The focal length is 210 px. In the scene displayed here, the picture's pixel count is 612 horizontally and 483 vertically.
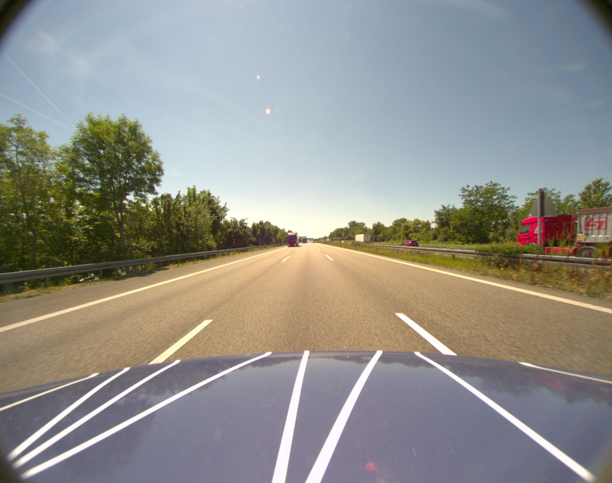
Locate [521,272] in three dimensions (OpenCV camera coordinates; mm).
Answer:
(7928, 1067, 7943)

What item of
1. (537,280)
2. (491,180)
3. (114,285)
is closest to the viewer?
(537,280)

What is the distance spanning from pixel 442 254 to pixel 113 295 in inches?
626

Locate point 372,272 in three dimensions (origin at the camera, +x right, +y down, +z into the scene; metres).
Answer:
(3.16, 1.39, 10.33)

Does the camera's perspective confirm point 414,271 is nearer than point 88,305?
No

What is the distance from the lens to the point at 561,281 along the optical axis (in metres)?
6.05

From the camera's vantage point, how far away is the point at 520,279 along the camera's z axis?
747 centimetres

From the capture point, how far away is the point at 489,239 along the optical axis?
132ft

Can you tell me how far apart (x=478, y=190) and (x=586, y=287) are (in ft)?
150

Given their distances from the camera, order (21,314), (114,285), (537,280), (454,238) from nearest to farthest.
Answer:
(21,314) < (537,280) < (114,285) < (454,238)

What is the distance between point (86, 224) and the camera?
1860 centimetres

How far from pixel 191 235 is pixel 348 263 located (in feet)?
54.7

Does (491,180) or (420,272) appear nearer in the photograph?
(420,272)

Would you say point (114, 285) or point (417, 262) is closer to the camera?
point (114, 285)

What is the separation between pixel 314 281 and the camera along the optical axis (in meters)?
8.56

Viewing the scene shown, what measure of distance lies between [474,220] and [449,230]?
474 cm

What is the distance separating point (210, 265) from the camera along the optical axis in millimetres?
15539

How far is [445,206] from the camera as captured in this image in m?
50.7

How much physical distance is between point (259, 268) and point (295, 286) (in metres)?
6.22

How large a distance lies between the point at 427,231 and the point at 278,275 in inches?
2712

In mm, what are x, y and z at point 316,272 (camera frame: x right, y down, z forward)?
(493, 1456, 10865)

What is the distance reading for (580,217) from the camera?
16.6 metres

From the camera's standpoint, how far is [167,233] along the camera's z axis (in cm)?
1954
